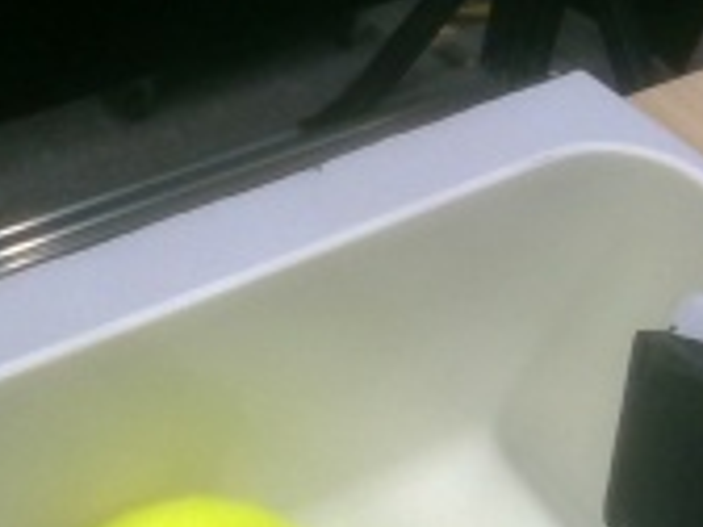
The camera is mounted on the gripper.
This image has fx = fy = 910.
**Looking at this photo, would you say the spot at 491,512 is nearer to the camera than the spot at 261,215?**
yep

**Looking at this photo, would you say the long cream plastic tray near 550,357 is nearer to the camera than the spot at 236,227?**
yep

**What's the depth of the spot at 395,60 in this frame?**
roughly 1437 mm

